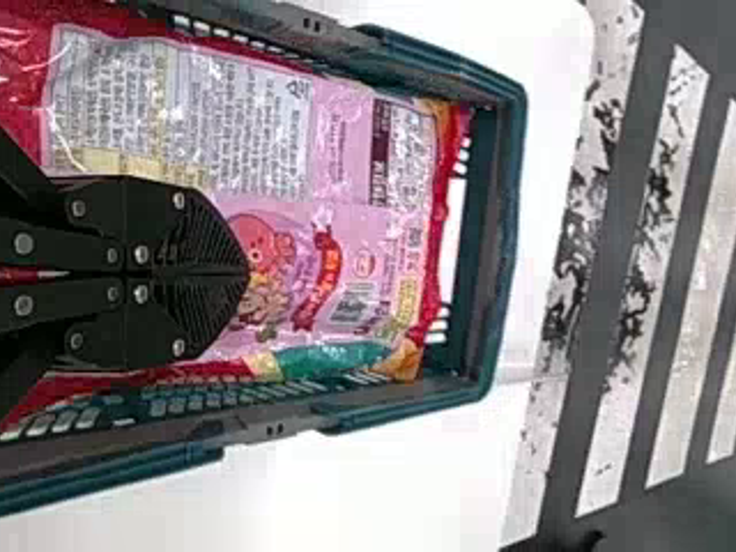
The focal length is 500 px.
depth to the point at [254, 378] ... 0.30 m
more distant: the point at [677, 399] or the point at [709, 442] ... The point at [709, 442]
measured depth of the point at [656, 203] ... 2.29 m
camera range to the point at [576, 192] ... 1.90 m
